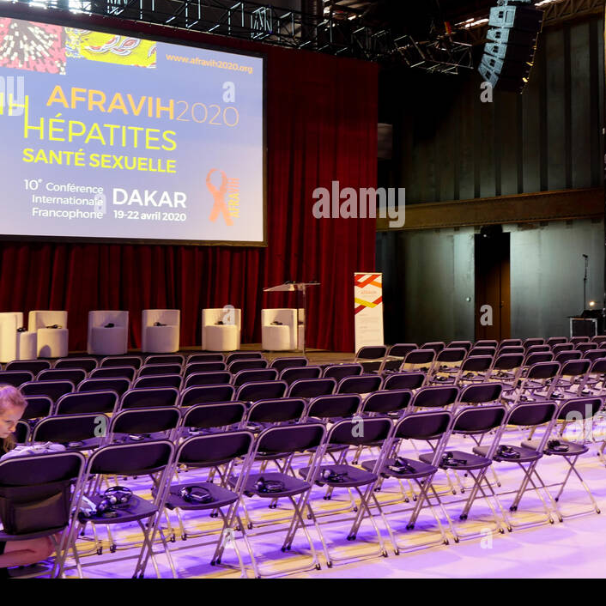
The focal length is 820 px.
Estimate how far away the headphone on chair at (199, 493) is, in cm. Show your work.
Edges: (181, 495), (211, 493)
Physical size ≈ 14.4 cm
Size in pixels = √((211 - 181)² + (495 - 493)²) = 30 px
Depth = focal length × physical size / size in pixels = 820 × 14.4 / 30 = 393.6 cm
